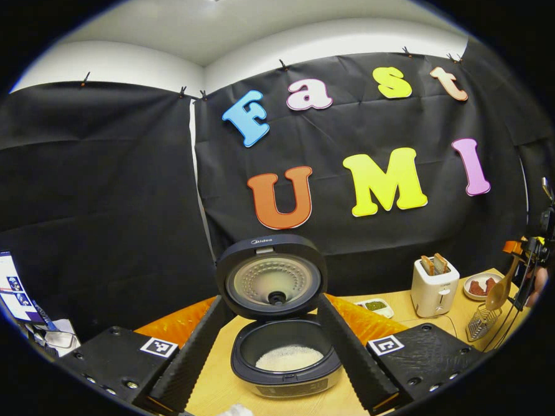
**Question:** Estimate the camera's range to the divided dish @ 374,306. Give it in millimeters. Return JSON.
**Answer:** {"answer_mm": 517}

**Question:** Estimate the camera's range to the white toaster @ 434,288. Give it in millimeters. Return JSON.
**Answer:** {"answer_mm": 339}

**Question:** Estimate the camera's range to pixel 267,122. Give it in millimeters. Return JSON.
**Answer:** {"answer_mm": 938}

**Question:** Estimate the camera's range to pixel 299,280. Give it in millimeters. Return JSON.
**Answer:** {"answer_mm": 374}

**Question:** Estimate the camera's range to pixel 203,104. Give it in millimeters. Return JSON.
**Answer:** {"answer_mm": 1048}

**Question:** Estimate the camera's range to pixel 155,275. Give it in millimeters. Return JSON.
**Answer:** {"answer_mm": 738}

